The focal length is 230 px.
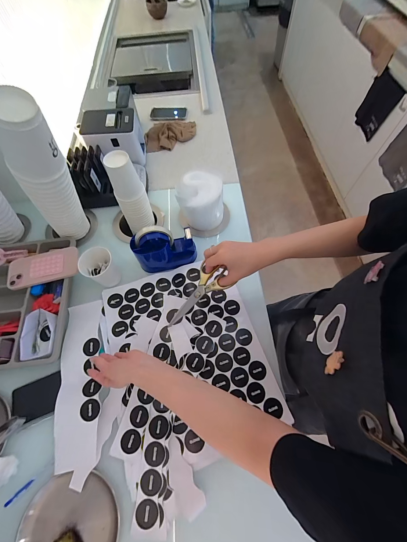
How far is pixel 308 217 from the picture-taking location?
1568mm

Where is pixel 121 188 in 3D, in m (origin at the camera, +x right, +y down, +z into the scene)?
(-0.195, -0.198, 0.546)

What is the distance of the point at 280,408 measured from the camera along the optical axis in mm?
456

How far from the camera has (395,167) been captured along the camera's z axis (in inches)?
42.45

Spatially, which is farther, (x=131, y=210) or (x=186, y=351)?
(x=131, y=210)

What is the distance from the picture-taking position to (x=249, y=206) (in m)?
1.519

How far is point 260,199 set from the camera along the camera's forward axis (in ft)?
5.045

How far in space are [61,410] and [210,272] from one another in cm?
39.9

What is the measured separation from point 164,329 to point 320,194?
1.623 metres

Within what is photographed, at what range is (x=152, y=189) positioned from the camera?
729mm

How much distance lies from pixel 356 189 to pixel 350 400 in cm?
150.1

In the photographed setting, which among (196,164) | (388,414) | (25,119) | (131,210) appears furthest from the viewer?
(196,164)

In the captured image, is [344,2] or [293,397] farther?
[344,2]

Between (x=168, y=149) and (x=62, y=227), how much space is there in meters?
0.451

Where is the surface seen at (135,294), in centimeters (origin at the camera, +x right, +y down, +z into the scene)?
(-16.9, 5.9, 57.4)

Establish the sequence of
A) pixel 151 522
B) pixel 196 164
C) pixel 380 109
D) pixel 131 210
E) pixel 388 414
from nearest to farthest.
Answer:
pixel 388 414, pixel 151 522, pixel 131 210, pixel 196 164, pixel 380 109

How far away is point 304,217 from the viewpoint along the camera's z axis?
156.7 cm

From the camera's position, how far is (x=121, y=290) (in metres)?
0.580

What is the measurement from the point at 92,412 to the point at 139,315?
20.8 cm

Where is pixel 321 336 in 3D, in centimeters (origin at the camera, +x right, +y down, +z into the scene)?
(16.8, 9.2, 32.6)

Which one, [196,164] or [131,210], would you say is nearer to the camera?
[131,210]

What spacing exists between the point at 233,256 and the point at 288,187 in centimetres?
143.8

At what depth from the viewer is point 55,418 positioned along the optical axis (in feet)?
1.482
